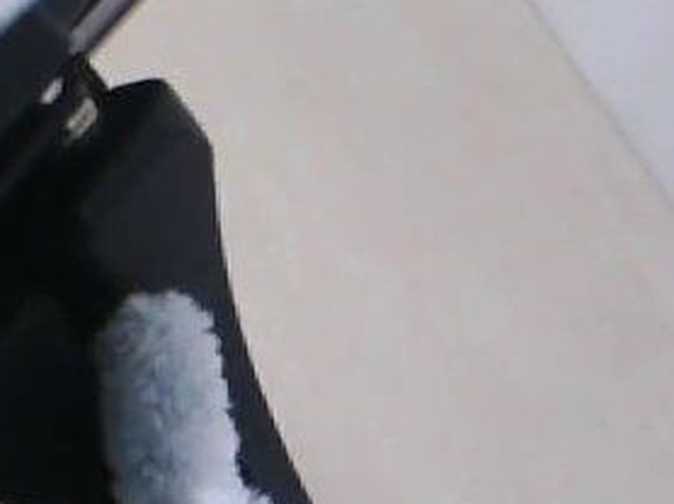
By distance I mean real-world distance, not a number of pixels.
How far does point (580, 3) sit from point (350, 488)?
1.224 ft

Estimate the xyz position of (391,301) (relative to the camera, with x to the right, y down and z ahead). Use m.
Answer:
(0.024, 0.023, 0.548)

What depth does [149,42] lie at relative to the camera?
0.594 meters

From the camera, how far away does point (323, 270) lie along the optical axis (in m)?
0.544

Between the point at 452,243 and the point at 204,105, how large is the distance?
13.7 cm

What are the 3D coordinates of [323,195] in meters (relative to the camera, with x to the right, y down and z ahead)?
(-0.007, -0.027, 0.575)

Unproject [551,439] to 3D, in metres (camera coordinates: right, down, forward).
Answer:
(0.092, 0.082, 0.534)

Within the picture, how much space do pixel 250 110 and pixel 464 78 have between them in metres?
0.145

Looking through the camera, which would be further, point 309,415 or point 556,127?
point 556,127

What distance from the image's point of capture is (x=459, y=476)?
1.639 ft

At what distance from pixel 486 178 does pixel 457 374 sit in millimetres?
136

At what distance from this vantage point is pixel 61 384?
0.134 m

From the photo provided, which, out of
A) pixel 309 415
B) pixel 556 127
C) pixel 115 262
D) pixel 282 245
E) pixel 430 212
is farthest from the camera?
pixel 556 127

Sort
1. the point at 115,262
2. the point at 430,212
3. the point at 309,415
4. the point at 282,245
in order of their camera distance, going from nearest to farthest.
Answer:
1. the point at 115,262
2. the point at 309,415
3. the point at 282,245
4. the point at 430,212

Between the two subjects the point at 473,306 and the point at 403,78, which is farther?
the point at 403,78

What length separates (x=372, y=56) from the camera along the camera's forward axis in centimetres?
66.1

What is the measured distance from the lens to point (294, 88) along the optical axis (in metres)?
0.618

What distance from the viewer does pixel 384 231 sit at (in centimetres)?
57.7

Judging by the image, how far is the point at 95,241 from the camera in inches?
5.08

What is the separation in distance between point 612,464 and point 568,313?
0.269 ft

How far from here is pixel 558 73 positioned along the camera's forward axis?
72.5 centimetres

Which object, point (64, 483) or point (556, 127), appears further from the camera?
point (556, 127)

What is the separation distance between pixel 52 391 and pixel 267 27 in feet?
1.726
